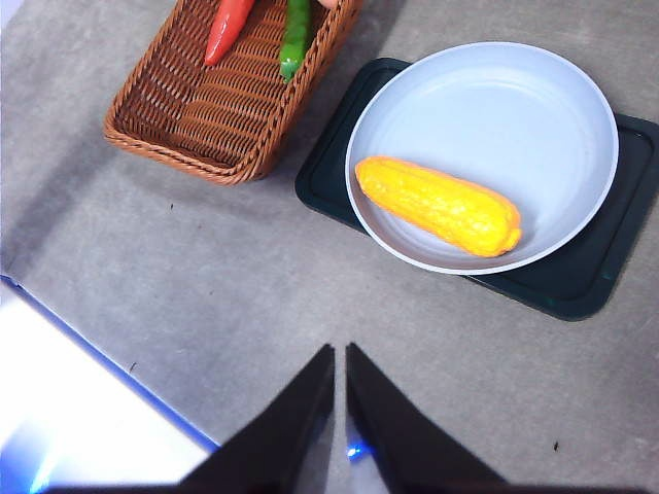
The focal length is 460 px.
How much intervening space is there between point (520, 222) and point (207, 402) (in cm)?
28.5

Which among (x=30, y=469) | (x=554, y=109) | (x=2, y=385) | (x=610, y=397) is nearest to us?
(x=610, y=397)

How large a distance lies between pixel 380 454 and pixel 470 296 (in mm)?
290

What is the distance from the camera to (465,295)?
0.348 metres

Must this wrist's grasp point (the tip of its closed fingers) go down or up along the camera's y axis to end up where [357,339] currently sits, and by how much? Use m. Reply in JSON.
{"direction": "down", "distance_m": 0.043}

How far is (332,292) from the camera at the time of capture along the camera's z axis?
38.1cm

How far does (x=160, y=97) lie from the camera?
0.475 metres

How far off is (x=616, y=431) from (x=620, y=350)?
0.167ft

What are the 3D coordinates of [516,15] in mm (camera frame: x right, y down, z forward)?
(161, -207, 420)

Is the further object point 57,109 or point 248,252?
point 57,109

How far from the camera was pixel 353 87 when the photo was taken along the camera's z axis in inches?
17.40

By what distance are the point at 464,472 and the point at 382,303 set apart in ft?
0.982

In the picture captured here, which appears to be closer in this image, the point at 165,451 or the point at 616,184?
the point at 616,184

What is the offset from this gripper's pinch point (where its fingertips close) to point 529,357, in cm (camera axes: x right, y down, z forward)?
(13.0, 4.7, 19.6)

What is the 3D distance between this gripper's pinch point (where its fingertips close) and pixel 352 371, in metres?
0.022

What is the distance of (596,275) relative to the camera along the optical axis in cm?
31.8

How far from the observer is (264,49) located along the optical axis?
490 mm

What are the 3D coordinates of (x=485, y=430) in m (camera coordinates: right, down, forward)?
(0.099, 0.124, 0.312)

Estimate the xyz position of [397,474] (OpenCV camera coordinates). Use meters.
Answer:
(0.009, 0.033, 0.066)

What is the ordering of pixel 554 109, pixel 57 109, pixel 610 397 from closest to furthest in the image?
1. pixel 610 397
2. pixel 554 109
3. pixel 57 109

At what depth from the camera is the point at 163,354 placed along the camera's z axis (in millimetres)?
411

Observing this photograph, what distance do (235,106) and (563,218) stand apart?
324 millimetres

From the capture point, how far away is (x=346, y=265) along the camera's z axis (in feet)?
1.267

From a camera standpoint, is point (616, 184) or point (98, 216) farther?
point (98, 216)

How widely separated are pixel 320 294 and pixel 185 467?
17.2 centimetres

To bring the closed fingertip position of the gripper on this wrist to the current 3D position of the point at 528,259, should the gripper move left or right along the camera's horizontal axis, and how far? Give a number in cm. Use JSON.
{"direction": "right", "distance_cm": 12.7}

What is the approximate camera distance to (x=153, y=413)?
39.3 centimetres
